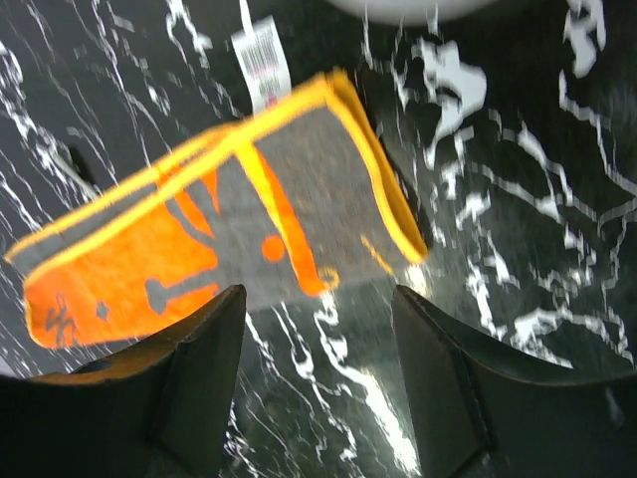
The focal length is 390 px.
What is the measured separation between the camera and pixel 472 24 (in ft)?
0.549

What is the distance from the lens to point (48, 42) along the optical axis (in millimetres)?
283

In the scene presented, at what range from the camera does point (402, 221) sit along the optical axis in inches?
8.42

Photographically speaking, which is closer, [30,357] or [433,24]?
[433,24]

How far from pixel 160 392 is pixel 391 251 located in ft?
0.532

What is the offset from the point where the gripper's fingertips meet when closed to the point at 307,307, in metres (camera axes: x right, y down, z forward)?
(-0.010, 0.028, 0.142)

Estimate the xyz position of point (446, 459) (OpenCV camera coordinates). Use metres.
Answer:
(0.028, 0.048, 0.086)

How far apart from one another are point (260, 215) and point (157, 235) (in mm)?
111

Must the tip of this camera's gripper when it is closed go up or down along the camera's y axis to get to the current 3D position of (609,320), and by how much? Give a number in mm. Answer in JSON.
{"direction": "down", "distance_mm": 20}

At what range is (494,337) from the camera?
23.4 cm

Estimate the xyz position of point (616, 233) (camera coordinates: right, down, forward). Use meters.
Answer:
(0.137, -0.005, 0.180)

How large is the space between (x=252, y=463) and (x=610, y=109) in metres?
0.472

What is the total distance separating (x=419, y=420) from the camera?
0.366 feet

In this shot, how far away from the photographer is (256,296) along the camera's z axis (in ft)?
0.954

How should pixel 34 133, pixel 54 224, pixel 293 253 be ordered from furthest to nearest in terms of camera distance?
pixel 54 224 → pixel 34 133 → pixel 293 253

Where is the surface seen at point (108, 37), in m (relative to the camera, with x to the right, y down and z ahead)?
(-0.142, -0.137, 0.257)

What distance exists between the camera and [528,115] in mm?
173

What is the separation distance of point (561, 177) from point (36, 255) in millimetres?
513

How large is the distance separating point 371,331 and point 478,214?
114 mm

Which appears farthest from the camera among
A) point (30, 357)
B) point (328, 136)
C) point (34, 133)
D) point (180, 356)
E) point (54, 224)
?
point (30, 357)

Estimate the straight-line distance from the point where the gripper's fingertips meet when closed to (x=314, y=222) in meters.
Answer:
0.099

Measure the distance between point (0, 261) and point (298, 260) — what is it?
46.5 centimetres

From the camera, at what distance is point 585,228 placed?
0.185m

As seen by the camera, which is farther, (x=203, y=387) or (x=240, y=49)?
(x=240, y=49)

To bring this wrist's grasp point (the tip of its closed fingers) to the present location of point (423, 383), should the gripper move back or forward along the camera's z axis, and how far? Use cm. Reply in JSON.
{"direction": "back", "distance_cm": 4.4}

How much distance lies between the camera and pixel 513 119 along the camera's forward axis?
0.581 feet

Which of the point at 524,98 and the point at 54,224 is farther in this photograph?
the point at 54,224
